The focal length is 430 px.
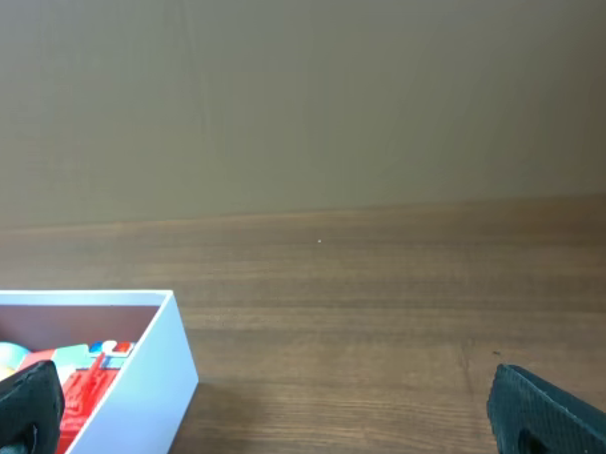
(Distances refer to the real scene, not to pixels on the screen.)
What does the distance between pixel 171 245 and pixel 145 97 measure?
0.209 m

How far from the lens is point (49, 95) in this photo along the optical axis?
23.51 inches

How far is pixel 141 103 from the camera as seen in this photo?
0.593 m

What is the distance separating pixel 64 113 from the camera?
0.608m

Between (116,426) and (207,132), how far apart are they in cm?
44.5

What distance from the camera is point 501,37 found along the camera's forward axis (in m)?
0.521

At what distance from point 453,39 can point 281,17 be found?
210 mm

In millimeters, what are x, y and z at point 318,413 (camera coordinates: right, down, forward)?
(11, 136, 317)

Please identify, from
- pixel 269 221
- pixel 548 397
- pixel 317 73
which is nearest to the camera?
pixel 548 397

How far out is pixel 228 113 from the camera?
0.590 m

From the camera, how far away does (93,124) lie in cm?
61.2

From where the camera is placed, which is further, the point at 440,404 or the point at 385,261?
the point at 385,261

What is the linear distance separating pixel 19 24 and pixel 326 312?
1.823 feet

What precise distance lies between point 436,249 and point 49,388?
0.468 meters

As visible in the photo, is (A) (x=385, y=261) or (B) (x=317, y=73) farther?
(B) (x=317, y=73)

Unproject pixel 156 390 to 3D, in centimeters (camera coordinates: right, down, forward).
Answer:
(-9.7, 10.9, 28.2)

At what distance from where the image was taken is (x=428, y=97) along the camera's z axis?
559 millimetres

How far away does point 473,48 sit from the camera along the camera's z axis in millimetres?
529

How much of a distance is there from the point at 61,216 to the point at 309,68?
466mm

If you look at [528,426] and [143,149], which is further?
[143,149]

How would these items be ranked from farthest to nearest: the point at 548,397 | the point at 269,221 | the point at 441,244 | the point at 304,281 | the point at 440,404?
the point at 269,221
the point at 441,244
the point at 304,281
the point at 440,404
the point at 548,397

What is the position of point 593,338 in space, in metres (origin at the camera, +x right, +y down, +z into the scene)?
(0.234, 0.090, 0.359)

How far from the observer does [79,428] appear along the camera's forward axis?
24.1 cm
